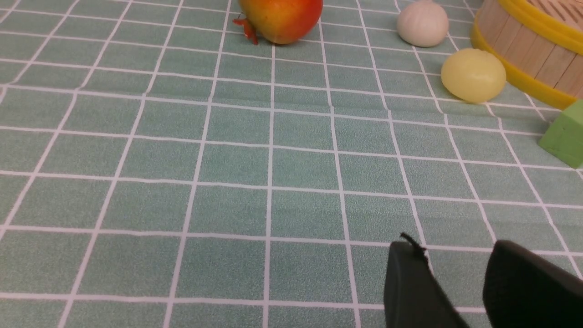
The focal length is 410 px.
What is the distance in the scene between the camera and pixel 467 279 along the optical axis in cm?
24.0

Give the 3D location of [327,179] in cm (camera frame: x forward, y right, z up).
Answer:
(27.7, 2.3, -0.7)

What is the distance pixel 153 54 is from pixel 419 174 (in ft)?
0.78

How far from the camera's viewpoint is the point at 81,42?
1.131ft

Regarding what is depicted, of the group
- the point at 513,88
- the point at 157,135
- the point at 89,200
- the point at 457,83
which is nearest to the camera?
the point at 89,200

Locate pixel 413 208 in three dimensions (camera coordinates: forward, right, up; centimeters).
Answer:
(27.0, 7.8, -2.6)

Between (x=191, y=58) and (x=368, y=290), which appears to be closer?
(x=368, y=290)

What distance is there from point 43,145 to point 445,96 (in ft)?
1.04

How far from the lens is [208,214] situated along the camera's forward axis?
0.800 feet

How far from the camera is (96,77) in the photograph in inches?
12.46

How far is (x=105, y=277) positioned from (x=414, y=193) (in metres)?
0.19

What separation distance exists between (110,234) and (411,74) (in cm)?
29.1

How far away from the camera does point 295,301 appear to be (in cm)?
21.5

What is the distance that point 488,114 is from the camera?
357 millimetres

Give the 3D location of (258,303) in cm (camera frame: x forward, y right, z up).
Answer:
(21.2, -1.8, -6.9)

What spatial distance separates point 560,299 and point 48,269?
0.22m

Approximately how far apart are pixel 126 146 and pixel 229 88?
9.8 centimetres

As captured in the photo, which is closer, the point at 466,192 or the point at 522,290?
the point at 522,290

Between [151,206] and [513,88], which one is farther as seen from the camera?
[513,88]

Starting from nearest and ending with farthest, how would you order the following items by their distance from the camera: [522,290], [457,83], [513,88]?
[522,290]
[457,83]
[513,88]

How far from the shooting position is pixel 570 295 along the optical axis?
8.9 centimetres

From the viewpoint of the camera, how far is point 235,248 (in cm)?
23.1

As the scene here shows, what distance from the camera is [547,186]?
30.3cm
